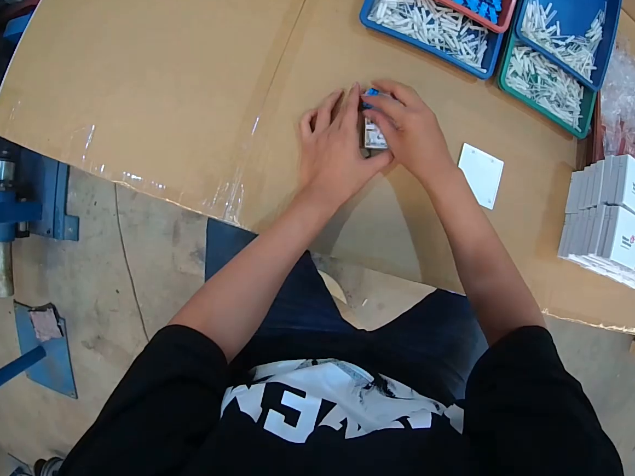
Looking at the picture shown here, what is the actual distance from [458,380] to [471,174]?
0.338 m

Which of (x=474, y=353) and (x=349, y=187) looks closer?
(x=349, y=187)

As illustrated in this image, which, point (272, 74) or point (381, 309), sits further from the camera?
point (381, 309)

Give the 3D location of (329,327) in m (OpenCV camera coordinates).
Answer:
(0.017, 0.128, 0.470)

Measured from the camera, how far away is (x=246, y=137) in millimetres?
471

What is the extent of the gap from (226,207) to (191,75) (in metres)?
0.226

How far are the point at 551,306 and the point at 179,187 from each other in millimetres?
706

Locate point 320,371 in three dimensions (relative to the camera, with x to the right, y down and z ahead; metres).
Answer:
(0.003, 0.157, 0.373)

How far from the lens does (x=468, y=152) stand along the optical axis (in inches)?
19.25

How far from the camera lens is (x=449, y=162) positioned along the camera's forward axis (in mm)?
419

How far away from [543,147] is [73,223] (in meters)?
1.535

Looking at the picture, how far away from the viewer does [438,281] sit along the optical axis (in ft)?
1.678

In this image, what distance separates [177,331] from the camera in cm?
35.0

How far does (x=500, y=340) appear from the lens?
385mm

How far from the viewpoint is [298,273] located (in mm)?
516

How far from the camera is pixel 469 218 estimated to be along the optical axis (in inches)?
15.79

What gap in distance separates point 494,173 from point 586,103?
0.288m

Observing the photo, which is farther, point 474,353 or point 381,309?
point 381,309

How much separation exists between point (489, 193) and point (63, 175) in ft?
4.734

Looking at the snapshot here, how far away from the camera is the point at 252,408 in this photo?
0.265 meters

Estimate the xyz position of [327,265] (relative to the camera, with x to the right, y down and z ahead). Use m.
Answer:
(0.037, 0.102, 1.245)
